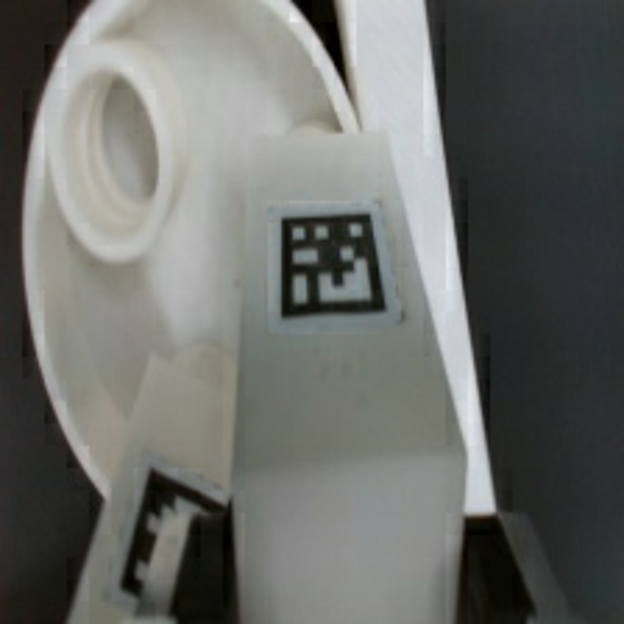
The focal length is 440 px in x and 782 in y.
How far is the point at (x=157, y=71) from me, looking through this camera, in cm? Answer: It's roughly 12.5 centimetres from the lens.
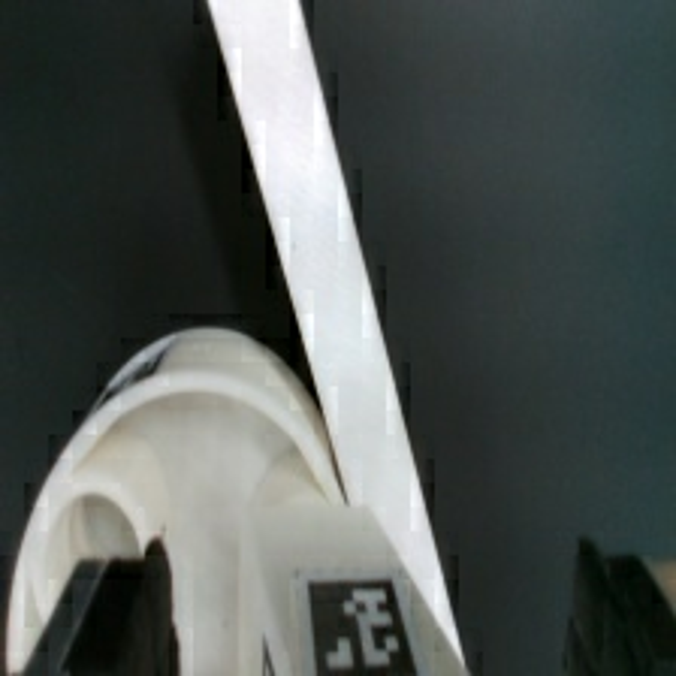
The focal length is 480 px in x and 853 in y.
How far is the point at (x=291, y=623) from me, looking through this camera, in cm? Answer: It's roughly 10.3 centimetres from the lens.
